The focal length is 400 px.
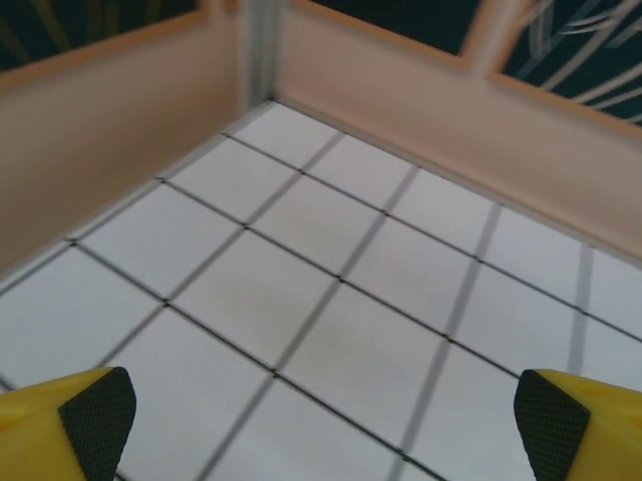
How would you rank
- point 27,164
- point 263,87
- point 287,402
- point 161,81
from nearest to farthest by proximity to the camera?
point 287,402
point 27,164
point 161,81
point 263,87

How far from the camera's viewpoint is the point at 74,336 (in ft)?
0.902

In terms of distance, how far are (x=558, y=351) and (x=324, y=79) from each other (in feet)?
1.291

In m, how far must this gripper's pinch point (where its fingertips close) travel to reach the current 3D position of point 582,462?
0.052

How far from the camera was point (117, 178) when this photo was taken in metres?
0.382

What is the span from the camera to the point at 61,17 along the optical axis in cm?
29.3

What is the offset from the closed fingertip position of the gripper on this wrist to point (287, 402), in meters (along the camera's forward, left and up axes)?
(0.174, 0.023, -0.074)

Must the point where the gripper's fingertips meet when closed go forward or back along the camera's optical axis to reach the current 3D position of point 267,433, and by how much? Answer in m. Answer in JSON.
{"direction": "forward", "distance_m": 0.159}

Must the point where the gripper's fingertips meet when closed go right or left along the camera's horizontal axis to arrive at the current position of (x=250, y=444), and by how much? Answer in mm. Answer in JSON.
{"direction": "left", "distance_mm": 45}

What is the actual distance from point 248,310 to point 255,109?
0.287 meters

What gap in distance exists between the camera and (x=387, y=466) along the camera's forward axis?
0.251m

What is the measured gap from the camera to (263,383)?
27.3cm

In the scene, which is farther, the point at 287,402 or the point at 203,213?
the point at 203,213

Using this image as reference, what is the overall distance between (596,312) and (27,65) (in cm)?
50.8

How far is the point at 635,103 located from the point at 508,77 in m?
0.112

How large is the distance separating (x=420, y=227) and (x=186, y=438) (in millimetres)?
276

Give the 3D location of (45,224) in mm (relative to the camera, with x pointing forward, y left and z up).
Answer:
(334, 233, 15)

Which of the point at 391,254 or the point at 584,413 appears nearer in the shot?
the point at 584,413

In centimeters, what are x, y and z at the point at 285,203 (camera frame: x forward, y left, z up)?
(39.3, 3.3, 3.8)

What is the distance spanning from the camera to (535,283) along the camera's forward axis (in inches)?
14.66

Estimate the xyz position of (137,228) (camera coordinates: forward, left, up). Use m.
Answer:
(0.345, 0.158, 0.012)

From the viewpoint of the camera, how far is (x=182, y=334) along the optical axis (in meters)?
0.288

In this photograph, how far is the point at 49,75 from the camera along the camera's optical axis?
29.8 cm

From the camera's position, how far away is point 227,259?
0.339 meters

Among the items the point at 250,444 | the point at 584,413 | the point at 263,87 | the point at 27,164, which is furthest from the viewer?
the point at 263,87

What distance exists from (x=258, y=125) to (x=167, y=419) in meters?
0.336
